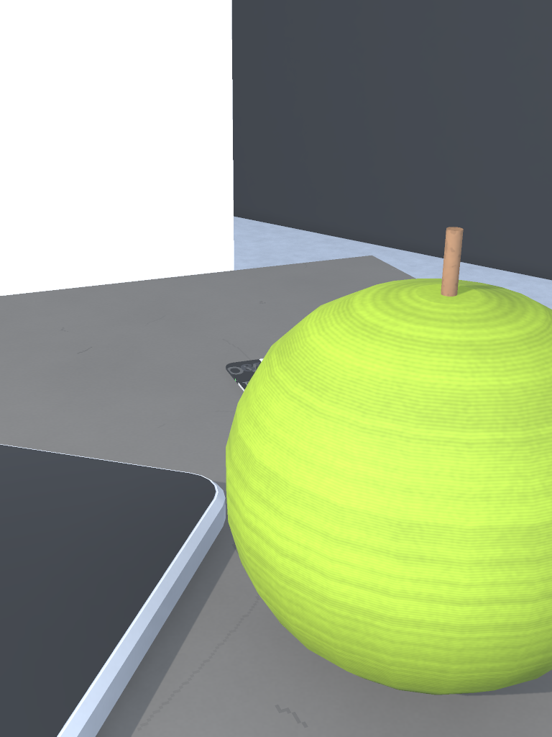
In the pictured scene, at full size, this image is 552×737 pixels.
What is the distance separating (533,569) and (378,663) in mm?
27

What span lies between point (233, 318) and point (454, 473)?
0.208 m

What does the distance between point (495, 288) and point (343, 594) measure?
2.20 inches

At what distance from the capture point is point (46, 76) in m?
0.512

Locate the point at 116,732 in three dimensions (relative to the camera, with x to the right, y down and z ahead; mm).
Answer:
(-25, 57, 139)

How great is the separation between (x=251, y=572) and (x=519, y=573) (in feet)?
0.138

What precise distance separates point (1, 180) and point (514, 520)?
0.471 metres

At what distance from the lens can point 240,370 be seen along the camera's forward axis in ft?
0.887

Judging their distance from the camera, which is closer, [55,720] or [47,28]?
[55,720]

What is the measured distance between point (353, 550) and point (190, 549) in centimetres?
6.1

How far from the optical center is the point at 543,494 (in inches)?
4.54

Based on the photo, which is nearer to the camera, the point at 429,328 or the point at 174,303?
the point at 429,328

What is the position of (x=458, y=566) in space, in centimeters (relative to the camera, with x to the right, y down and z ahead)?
(2.4, 2.6, 11.5)

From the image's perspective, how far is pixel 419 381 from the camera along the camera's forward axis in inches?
4.71

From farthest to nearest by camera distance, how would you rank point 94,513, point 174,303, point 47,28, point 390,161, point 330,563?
point 390,161
point 47,28
point 174,303
point 94,513
point 330,563

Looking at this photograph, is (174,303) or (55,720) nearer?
(55,720)

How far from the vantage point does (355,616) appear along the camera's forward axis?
0.122 meters

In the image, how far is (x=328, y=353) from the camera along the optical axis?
0.129 meters

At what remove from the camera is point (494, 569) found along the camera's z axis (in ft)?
0.378

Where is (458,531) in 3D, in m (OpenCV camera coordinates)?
(0.023, 0.021, 0.114)

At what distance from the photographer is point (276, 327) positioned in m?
0.308

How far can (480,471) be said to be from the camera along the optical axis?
0.115 metres

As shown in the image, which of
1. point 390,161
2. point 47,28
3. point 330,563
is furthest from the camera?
point 390,161
